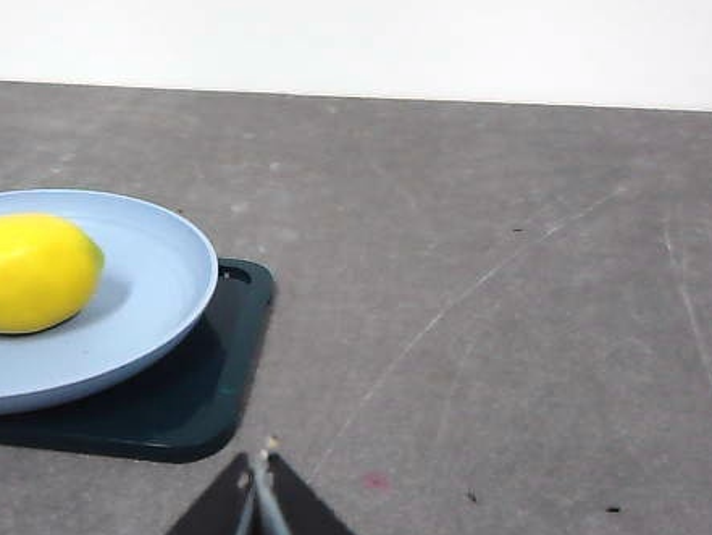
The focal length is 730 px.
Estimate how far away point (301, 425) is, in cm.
31.8
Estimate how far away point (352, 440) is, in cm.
31.0
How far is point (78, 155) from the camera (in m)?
0.588
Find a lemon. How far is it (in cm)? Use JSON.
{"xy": [20, 272], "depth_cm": 32.6}
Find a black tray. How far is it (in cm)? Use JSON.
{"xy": [176, 412], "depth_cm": 31.4}
